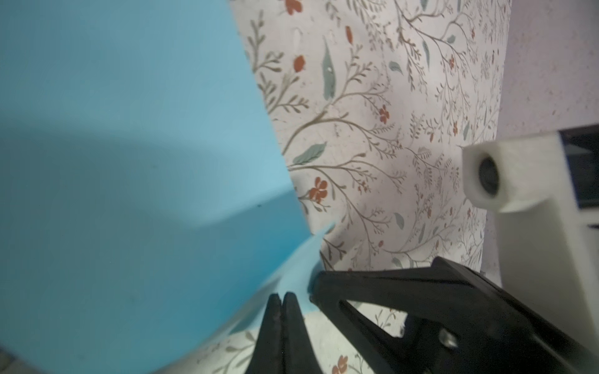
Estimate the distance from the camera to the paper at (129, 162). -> approx. 69 millimeters
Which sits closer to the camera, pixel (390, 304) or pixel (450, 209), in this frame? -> pixel (390, 304)
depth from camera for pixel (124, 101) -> approx. 67 millimeters
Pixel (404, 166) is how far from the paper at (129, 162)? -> approx. 206 millimeters
